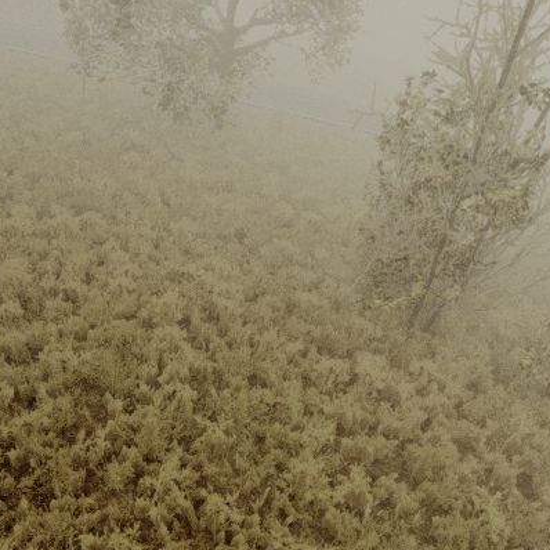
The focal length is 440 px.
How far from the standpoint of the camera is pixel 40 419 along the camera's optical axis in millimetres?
4713

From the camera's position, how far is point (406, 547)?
4.71 m

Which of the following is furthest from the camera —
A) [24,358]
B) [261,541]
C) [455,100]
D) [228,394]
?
[455,100]

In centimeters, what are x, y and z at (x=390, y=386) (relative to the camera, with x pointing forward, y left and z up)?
(717, -182, -180)

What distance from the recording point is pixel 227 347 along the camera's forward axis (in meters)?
6.83

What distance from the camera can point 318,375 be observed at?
23.8 feet

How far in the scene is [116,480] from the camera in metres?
4.64

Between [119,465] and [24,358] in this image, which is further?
[24,358]

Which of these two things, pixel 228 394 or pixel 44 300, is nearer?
pixel 228 394

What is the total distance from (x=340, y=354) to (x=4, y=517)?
5.43 meters

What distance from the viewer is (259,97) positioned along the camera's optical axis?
22977 mm

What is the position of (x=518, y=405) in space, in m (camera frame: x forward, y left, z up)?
(6.86, -3.60, -1.97)

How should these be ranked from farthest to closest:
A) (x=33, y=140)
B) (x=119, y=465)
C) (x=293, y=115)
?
(x=293, y=115)
(x=33, y=140)
(x=119, y=465)

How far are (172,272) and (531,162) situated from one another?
6.20 metres

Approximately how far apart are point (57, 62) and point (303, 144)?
13.5 metres

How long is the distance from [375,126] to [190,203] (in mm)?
15003

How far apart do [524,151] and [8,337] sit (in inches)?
301

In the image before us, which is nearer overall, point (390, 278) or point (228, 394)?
point (228, 394)

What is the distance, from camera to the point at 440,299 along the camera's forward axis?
25.9 ft

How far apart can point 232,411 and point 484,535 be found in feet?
10.8

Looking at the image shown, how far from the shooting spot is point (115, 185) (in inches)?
424

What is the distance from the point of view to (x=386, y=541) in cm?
470
